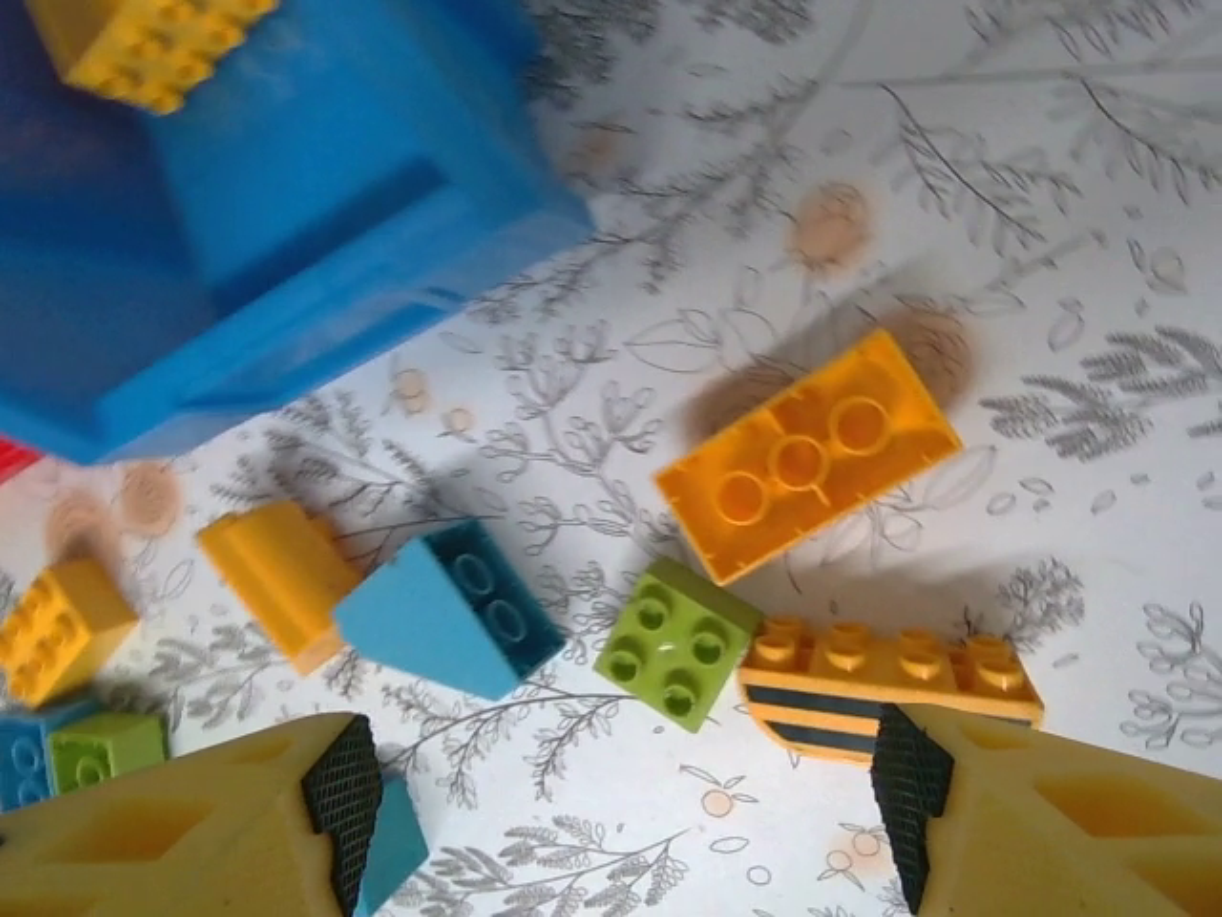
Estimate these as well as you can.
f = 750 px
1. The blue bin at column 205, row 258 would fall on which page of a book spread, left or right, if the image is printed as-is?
left
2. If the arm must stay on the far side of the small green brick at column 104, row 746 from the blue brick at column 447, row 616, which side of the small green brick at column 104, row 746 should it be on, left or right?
left
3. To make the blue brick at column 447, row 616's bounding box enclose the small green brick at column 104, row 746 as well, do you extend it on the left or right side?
left
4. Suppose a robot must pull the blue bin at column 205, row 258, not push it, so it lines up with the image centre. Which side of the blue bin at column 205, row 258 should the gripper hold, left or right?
right
